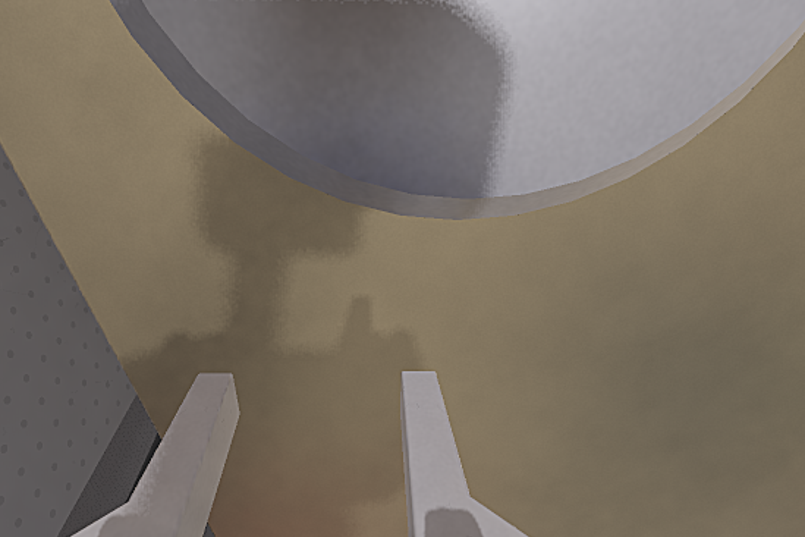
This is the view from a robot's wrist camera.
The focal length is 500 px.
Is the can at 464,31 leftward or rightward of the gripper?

right

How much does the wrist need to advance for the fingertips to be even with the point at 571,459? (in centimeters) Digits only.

8.5

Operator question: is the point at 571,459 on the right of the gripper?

yes

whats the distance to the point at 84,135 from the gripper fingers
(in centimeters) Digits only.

11.8

